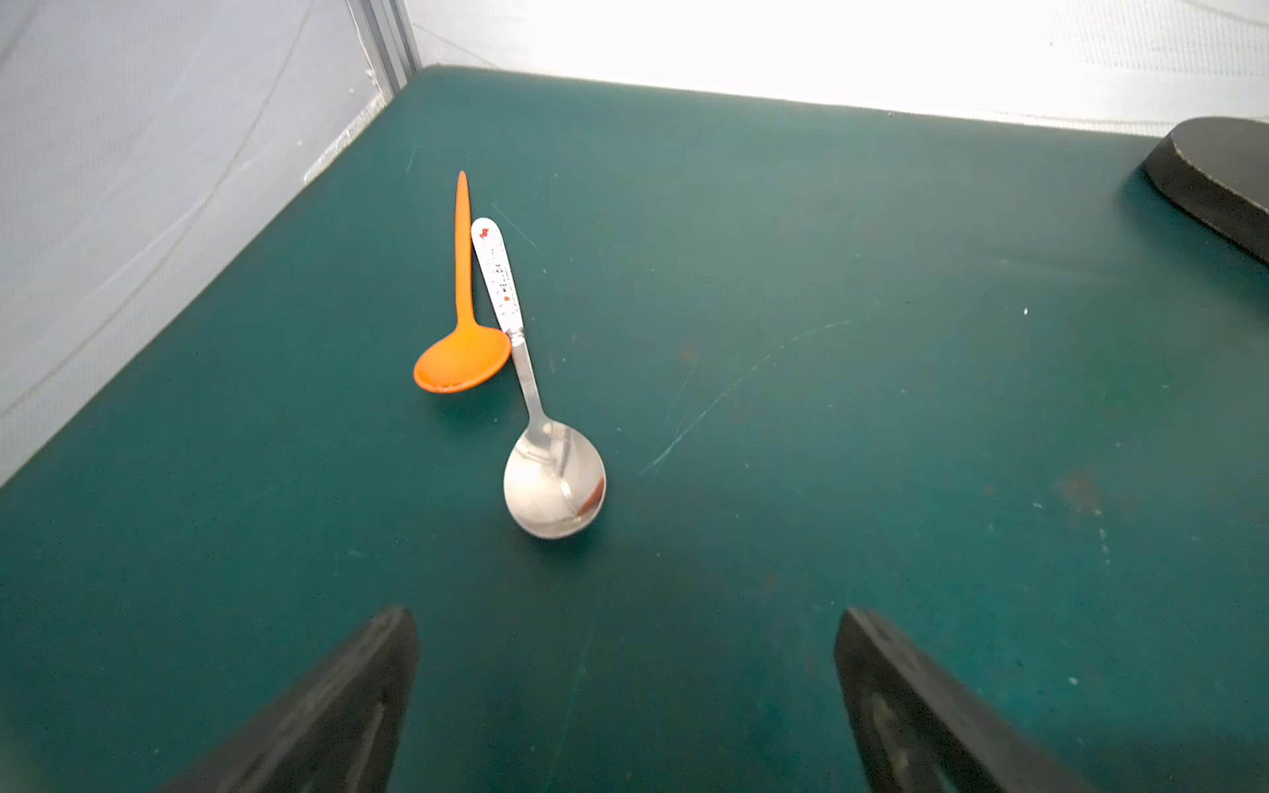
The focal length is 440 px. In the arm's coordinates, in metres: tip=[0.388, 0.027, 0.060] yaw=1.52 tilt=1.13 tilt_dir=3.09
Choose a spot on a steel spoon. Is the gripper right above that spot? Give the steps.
Steel spoon: pixel (552, 477)
Going straight down, the gripper lands at: (629, 672)
Gap right in the image ≈ -0.026 m
Gap up in the image ≈ 0.049 m
Image right, in the arm's axes = (cos(yaw), sin(yaw)) = (cos(1.52), sin(1.52)) = (0.051, 0.999)
Image up, in the arm's axes = (-sin(yaw), cos(yaw)) = (-0.999, 0.051)
Move = gap right × image right + gap up × image up = -0.026 × (0.051, 0.999) + 0.049 × (-0.999, 0.051) = (-0.050, -0.023) m
Goal = tip + move = (0.388, 0.027) + (-0.050, -0.023) = (0.338, 0.004) m
Length of the move = √((-0.050)² + (-0.023)²) = 0.055 m
Lined up (within 0.02 m)? 0.055 ≥ 0.02, so no
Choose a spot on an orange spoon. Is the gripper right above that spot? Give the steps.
Orange spoon: pixel (464, 359)
Going straight down, the gripper lands at: (629, 672)
Gap right in the image ≈ -0.069 m
Gap up in the image ≈ 0.105 m
Image right, in the arm's axes = (cos(yaw), sin(yaw)) = (cos(1.52), sin(1.52)) = (0.051, 0.999)
Image up, in the arm's axes = (-sin(yaw), cos(yaw)) = (-0.999, 0.051)
Move = gap right × image right + gap up × image up = -0.069 × (0.051, 0.999) + 0.105 × (-0.999, 0.051) = (-0.108, -0.064) m
Goal = tip + move = (0.388, 0.027) + (-0.108, -0.064) = (0.280, -0.037) m
Length of the move = √((-0.108)² + (-0.064)²) = 0.126 m
Lined up (within 0.02 m)? 0.126 ≥ 0.02, so no
